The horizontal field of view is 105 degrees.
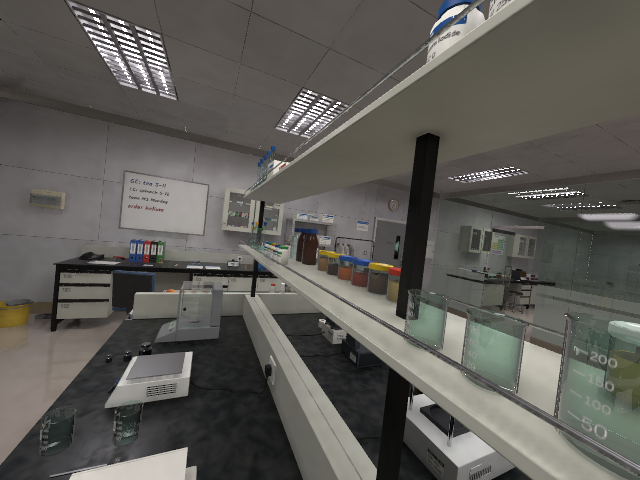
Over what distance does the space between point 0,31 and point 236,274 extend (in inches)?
128.75

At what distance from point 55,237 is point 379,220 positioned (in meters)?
5.656

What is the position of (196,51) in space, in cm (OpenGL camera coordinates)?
(-106.5, 162.5, -212.0)

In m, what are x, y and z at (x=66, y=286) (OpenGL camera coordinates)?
(-3.127, -0.574, -3.034)

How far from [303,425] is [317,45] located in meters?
2.365

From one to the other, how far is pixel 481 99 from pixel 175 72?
308.2 cm

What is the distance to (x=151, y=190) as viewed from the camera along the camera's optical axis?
3.925 metres

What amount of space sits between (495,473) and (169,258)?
449.1 cm

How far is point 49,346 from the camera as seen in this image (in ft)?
8.860

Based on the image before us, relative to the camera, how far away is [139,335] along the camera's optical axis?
1.431m

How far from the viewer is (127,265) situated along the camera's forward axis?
331.1 cm

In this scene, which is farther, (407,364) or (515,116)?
(515,116)

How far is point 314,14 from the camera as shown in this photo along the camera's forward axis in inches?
64.42

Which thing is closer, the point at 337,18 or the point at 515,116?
the point at 515,116

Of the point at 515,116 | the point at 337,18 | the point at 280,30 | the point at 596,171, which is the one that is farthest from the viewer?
the point at 596,171

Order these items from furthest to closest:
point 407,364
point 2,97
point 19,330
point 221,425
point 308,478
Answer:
point 2,97 > point 19,330 > point 221,425 > point 308,478 > point 407,364

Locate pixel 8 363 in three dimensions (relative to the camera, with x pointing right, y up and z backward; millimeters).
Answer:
(-2969, -1177, -2344)

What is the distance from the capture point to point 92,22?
1.919m

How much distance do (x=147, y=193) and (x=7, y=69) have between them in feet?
5.939

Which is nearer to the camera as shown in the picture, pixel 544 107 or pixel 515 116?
pixel 544 107

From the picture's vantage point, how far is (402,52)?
1.877 m

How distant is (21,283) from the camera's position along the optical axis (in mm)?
3391

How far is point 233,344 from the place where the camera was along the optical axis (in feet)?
4.752
